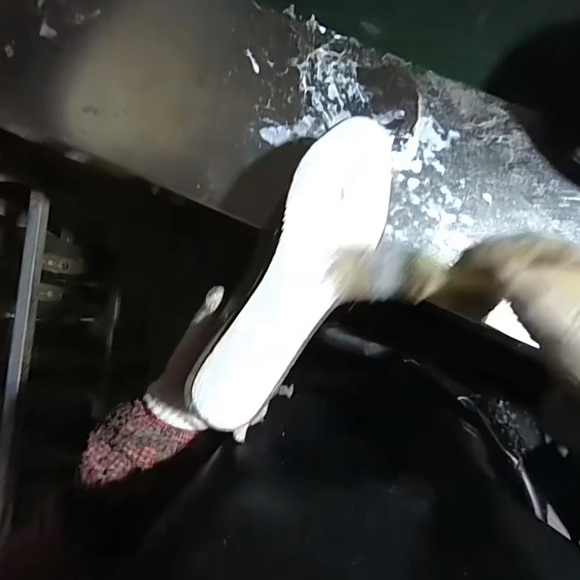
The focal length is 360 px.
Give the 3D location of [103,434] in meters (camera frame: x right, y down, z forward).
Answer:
(-0.155, 0.119, 0.307)

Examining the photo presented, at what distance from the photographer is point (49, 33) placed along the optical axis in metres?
0.363

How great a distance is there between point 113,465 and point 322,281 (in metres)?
0.222

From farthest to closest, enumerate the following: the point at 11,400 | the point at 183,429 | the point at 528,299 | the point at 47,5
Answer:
the point at 11,400 → the point at 47,5 → the point at 183,429 → the point at 528,299

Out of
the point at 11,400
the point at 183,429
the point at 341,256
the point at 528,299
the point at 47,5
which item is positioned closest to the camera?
the point at 528,299

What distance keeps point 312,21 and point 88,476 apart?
1.541 feet

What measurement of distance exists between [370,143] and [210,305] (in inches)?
7.26

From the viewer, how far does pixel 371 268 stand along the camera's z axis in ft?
0.846

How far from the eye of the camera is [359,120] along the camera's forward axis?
286 millimetres

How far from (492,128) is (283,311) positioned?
0.280 meters

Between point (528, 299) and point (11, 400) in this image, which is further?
point (11, 400)

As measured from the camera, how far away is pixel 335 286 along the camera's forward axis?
264 mm

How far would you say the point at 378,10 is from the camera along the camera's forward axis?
0.383m

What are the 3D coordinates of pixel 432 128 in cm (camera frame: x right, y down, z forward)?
(14.1, -16.1, 34.3)

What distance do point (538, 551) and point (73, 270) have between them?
0.771 metres

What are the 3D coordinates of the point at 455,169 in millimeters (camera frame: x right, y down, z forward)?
(161, -118, 338)

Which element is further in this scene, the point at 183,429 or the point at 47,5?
the point at 47,5

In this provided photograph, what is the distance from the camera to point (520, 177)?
0.336 meters

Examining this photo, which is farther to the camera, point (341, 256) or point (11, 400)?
point (11, 400)

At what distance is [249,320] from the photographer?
26.2 cm

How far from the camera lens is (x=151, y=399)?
0.323 m

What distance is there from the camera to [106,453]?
29.9cm

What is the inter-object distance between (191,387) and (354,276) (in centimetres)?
14.3
